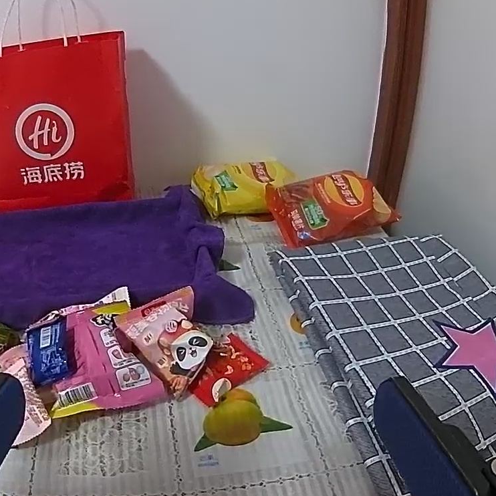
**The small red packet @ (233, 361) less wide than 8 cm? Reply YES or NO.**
YES.

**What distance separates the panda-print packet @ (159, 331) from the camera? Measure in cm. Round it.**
The panda-print packet @ (159, 331) appears at a camera distance of 37 cm.

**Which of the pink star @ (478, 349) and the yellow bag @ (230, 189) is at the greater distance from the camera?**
Between the pink star @ (478, 349) and the yellow bag @ (230, 189), the one lying at greater depth is the yellow bag.

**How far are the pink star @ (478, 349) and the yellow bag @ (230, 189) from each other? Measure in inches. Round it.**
The pink star @ (478, 349) and the yellow bag @ (230, 189) are 16 in apart.

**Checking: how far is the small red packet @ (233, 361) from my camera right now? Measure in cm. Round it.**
From the viewpoint of this photo, the small red packet @ (233, 361) is 38 cm away.

